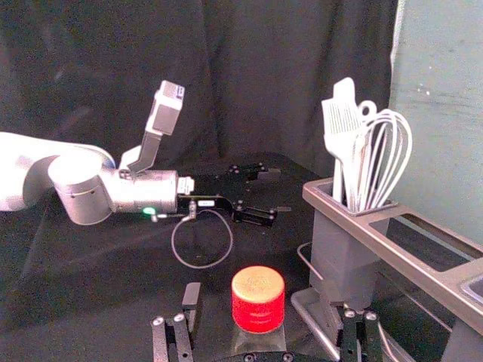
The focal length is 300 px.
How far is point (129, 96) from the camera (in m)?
0.752
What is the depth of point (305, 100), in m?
0.870
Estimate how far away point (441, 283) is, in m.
0.174
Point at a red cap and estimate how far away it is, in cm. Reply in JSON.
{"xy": [257, 286], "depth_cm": 15.5}
